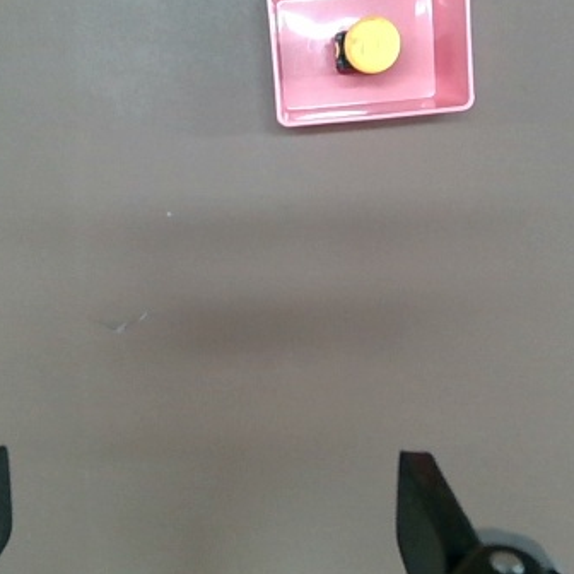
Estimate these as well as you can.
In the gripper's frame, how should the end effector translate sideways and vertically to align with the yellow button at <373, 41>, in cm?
right by 9.7 cm, up by 15.4 cm
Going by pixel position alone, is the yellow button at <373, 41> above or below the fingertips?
above
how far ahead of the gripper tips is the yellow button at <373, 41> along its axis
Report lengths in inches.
12.4 in
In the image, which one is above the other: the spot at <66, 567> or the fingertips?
the fingertips
